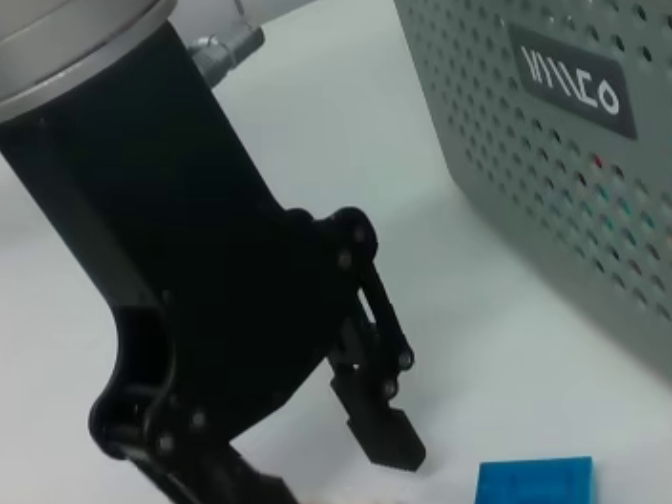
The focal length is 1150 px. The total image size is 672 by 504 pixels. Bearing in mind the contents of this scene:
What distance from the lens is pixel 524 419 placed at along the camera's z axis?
35.1 centimetres

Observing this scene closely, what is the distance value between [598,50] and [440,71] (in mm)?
122

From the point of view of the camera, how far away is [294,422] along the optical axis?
1.255 feet

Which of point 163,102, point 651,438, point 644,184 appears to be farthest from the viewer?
point 651,438

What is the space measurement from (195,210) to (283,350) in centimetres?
4.4

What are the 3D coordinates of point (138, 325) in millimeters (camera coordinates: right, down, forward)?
(-45, 17, 268)

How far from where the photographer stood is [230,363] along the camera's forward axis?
0.270 m

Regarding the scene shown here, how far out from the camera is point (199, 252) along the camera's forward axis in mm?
260

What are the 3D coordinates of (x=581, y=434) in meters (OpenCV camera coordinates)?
(0.072, 0.053, 0.339)

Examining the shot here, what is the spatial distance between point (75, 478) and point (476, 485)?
0.142 metres

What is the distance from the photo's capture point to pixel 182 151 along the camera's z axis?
254 millimetres

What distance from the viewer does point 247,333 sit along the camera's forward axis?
10.71 inches

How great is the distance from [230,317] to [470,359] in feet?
0.438

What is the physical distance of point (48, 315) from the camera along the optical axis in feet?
1.595

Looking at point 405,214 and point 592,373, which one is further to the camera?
point 405,214

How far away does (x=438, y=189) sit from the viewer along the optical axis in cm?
47.0

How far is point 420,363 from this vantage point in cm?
38.6

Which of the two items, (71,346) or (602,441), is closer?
(602,441)

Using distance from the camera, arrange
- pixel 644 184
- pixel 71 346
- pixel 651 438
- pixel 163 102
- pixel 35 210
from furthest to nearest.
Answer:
pixel 35 210
pixel 71 346
pixel 651 438
pixel 644 184
pixel 163 102

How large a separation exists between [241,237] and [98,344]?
206mm

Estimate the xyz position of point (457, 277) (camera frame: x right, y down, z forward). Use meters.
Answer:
(0.044, 0.009, 0.419)

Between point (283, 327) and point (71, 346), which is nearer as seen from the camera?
point (283, 327)

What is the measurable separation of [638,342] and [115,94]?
0.178 meters
